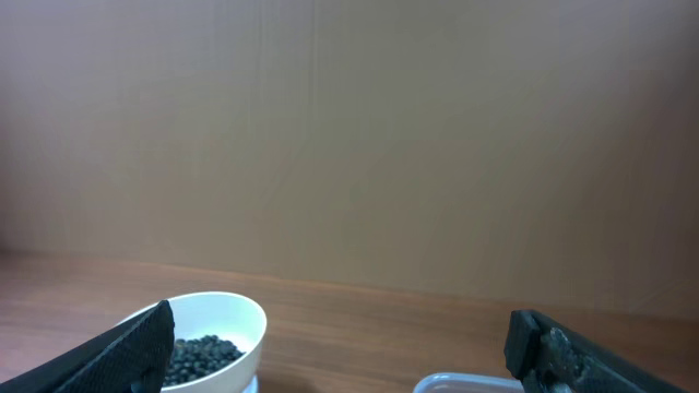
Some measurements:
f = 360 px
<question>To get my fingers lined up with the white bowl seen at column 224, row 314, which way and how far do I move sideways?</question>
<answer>For the white bowl seen at column 224, row 314: 0.157 metres to the left.</answer>
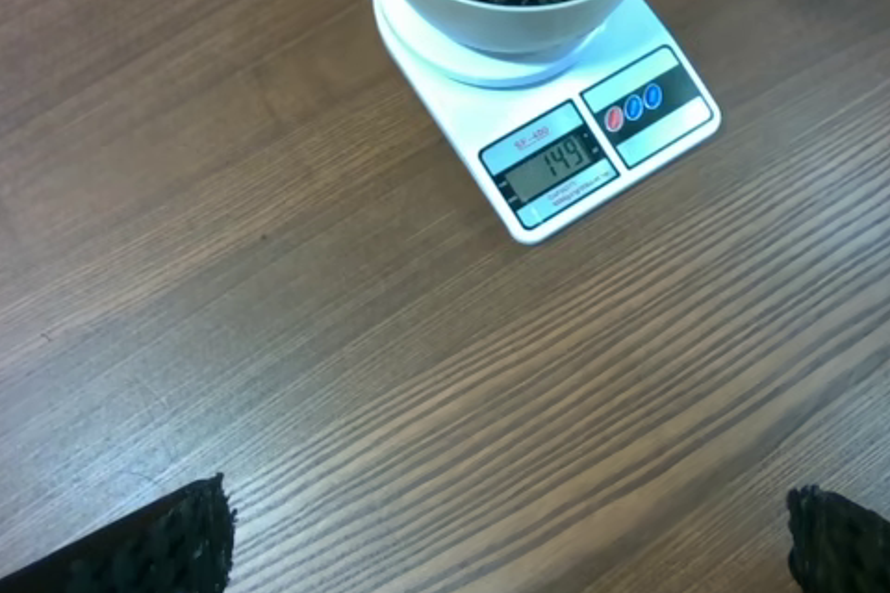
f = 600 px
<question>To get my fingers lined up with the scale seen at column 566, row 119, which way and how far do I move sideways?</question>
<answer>For the scale seen at column 566, row 119: 0.024 metres to the right.</answer>
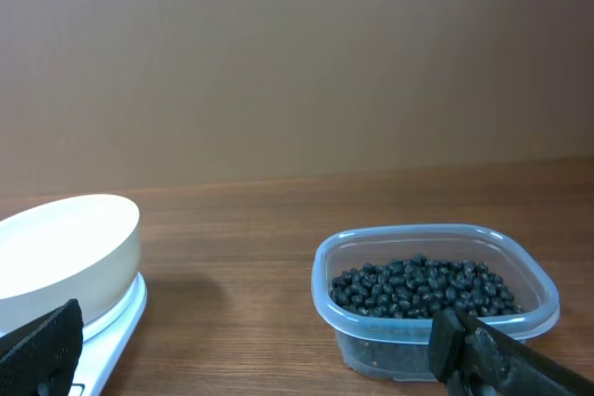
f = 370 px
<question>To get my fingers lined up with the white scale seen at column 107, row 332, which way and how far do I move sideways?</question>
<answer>For the white scale seen at column 107, row 332: 0.137 metres to the left.</answer>
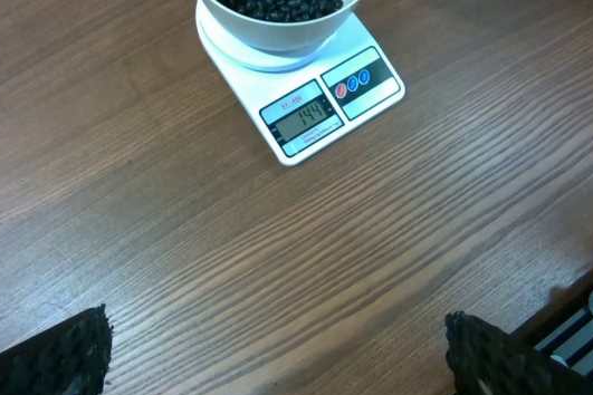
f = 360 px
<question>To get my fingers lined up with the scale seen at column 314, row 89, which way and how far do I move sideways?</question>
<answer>For the scale seen at column 314, row 89: 0.026 metres to the right.</answer>
